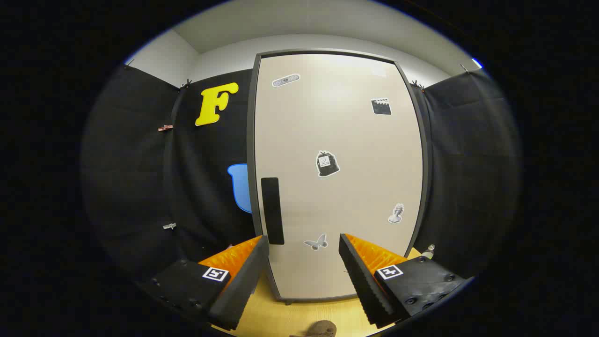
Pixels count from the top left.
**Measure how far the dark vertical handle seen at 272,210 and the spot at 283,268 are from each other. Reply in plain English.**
The actual distance between the dark vertical handle seen at 272,210 and the spot at 283,268 is close to 16.8 centimeters.

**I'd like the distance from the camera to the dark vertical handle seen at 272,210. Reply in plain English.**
The depth at the dark vertical handle seen at 272,210 is 26.9 centimeters.

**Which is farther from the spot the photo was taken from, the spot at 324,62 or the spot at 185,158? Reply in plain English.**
Depth comparison of the spot at 324,62 and the spot at 185,158: the farther is the spot at 185,158.

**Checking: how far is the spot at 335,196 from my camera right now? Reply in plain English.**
Looking through the camera, the spot at 335,196 is about 26.2 centimeters away.

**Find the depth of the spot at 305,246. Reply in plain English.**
Measured from the camera, the spot at 305,246 is 27.2 centimeters away.

